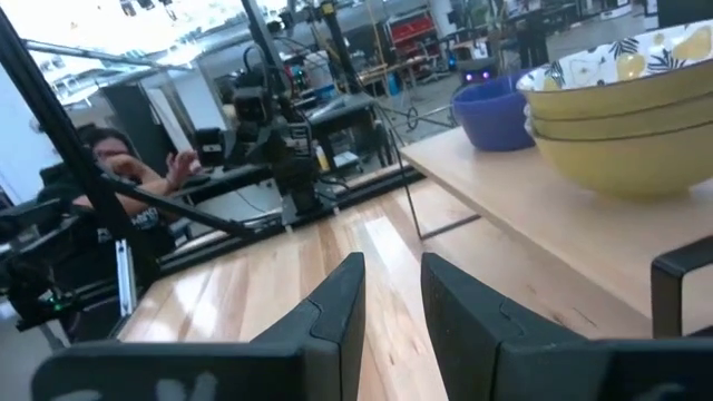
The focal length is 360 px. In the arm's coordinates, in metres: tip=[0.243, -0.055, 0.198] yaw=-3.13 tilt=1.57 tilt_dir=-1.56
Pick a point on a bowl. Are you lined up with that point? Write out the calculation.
Bowl: pixel (488, 104)
Going straight down, the gripper lands: below the image
Error right in the image ~ 0.119 m
Error up in the image ~ 0.265 m
Image right, in the arm's axes = (cos(yaw), sin(yaw)) = (cos(-3.13), sin(-3.13)) = (-1.000, -0.012)
Image up, in the arm's axes = (-sin(yaw), cos(yaw)) = (0.012, -1.000)
Move = error right * image right + error up * image up = 0.119 * (-1.000, -0.012) + 0.265 * (0.012, -1.000) = (-0.116, -0.266) m
Target = tip + move = (0.243, -0.055) + (-0.116, -0.266) = (0.127, -0.321) m
Distance to move = sqrt((-0.116)**2 + (-0.266)**2) = 0.290 m
Lined up (within 0.02 m)? 0.290 >= 0.02, so no
